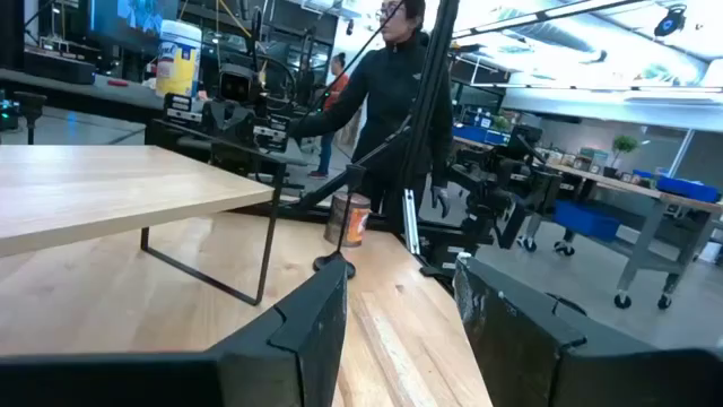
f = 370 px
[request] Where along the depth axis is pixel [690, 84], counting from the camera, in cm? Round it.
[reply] about 353 cm
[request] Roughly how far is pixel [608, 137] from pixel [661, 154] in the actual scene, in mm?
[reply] about 483 mm
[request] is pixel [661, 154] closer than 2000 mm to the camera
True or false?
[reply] false
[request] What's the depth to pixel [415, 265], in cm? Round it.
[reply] about 68 cm
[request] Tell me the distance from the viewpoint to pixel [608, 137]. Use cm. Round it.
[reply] about 374 cm
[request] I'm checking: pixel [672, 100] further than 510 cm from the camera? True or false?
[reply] false
